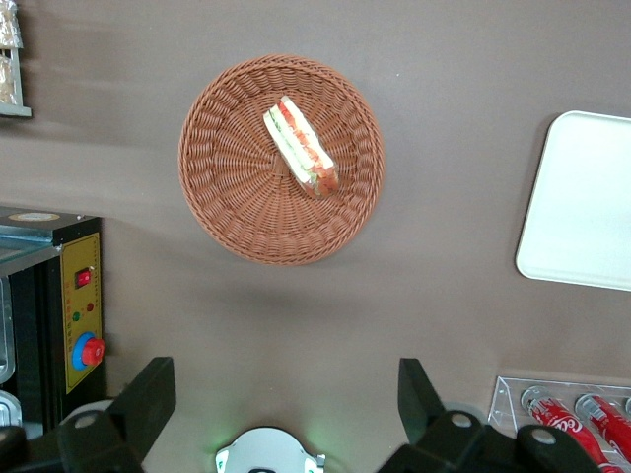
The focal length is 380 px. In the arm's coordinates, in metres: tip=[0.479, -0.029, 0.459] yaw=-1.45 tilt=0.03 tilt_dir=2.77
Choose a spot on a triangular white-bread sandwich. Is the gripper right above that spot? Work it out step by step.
Triangular white-bread sandwich: at (312, 167)
Where the gripper would land: (313, 219)
Gap right in the image ≈ 0.003 m
Gap up in the image ≈ 0.081 m
Image right, in the arm's axes = (cos(yaw), sin(yaw)) = (cos(-1.45), sin(-1.45)) = (0.121, -0.993)
Image up, in the arm's axes = (-sin(yaw), cos(yaw)) = (0.993, 0.121)
Move = gap right × image right + gap up × image up = 0.003 × (0.121, -0.993) + 0.081 × (0.993, 0.121) = (0.081, 0.007) m
New position = tip + move = (0.479, -0.029) + (0.081, 0.007) = (0.560, -0.022) m
Distance to move = √(0.081² + 0.007²) = 0.081 m
Lined up (within 0.02 m)? 0.081 ≥ 0.02, so no
